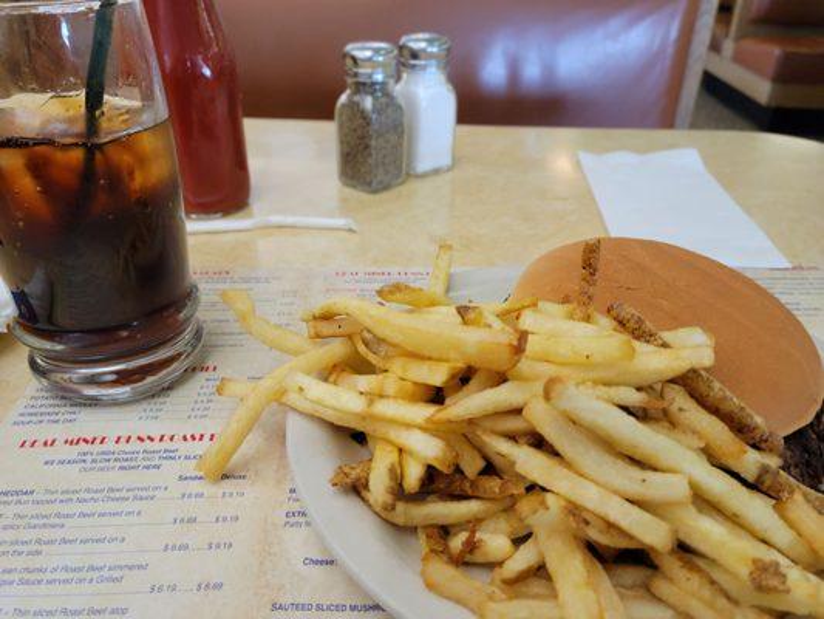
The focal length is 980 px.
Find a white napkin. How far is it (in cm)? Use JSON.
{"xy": [676, 206], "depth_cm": 59.9}
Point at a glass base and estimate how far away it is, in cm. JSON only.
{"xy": [121, 370], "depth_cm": 42.7}
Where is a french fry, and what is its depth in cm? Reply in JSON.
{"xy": [682, 465], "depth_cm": 34.9}
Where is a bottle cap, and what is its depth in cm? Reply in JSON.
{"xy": [370, 61], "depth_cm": 56.9}
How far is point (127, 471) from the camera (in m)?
0.402
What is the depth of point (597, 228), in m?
0.574
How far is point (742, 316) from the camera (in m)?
0.419
